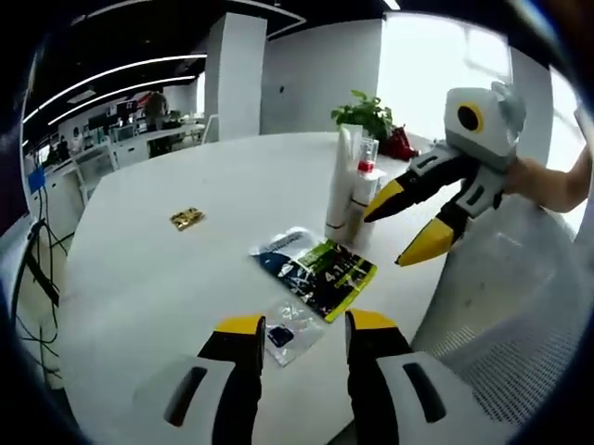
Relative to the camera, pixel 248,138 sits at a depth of 1.072 meters.
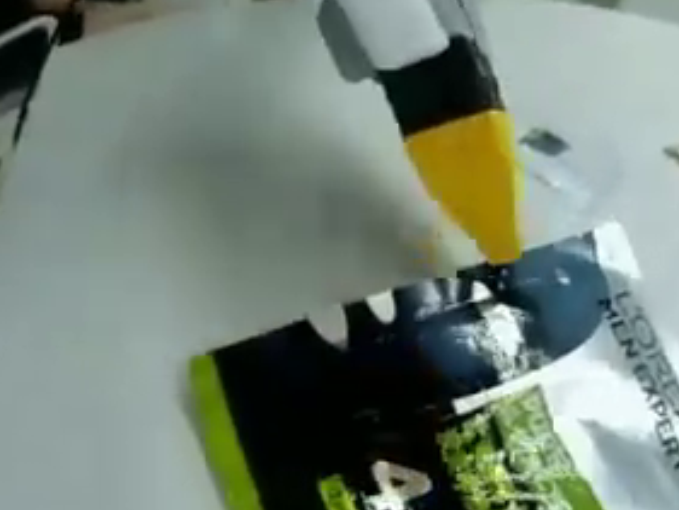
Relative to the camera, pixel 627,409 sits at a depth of 0.140 meters.
